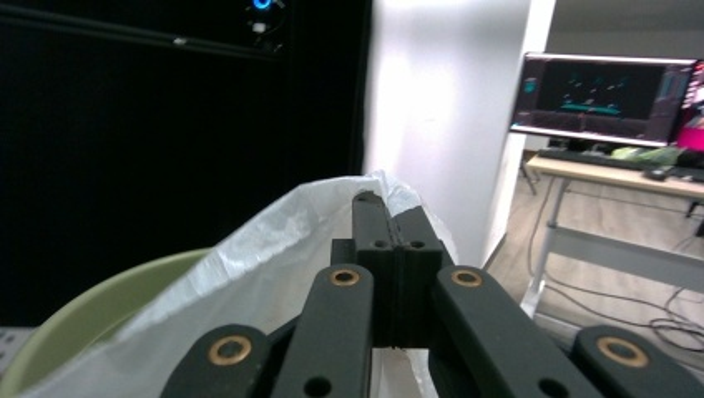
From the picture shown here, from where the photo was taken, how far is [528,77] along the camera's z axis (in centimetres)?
162.9

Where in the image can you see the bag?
[274, 249]

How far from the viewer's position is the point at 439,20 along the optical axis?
5.490 ft

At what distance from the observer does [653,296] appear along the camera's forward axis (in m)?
1.94

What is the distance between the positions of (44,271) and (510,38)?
1.91 m

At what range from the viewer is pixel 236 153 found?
145.3cm

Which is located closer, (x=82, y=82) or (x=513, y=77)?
(x=82, y=82)

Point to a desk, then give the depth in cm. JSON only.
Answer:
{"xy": [616, 174], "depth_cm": 131.8}

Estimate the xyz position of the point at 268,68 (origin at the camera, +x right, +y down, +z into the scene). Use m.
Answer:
(-0.338, -0.529, 1.467)

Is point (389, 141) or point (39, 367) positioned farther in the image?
point (389, 141)

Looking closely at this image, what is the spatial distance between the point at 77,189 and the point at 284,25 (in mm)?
963

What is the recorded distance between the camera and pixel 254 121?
1483 millimetres

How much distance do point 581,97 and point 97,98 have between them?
1823 mm

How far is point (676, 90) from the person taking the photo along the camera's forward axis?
1.43 meters

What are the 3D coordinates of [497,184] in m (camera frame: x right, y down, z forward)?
(0.728, -0.068, 1.796)

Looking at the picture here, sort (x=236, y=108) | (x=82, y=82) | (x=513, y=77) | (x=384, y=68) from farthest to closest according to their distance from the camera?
(x=384, y=68), (x=513, y=77), (x=236, y=108), (x=82, y=82)

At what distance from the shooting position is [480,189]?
5.887 feet

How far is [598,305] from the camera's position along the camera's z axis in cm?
181.2

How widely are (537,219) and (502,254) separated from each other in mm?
910
